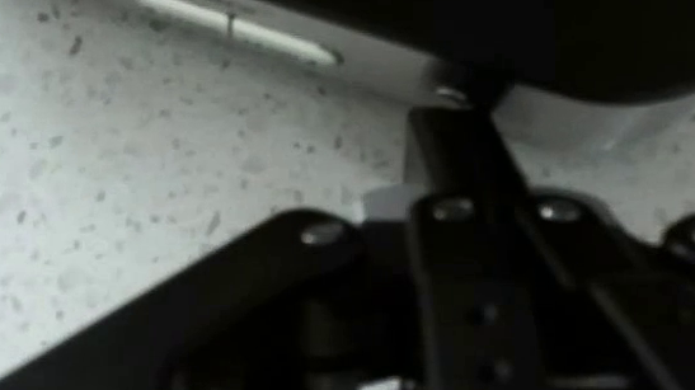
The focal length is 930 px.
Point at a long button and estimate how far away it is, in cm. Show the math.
Location: (256, 34)
Edge pixels: (230, 25), (340, 62)
Apparent size = √((340 − 230)² + (62 − 25)²) = 116 px
True size ≈ 2.1 cm
Depth = focal length × true size ÷ apparent size = 930 × 2.1 ÷ 116 = 16.8 cm
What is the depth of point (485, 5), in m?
0.15
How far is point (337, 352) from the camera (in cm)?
12.3
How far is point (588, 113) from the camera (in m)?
0.15
